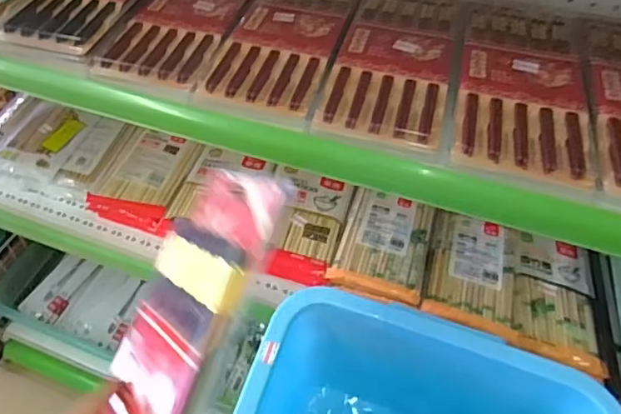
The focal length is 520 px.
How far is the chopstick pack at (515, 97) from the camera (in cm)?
50.2
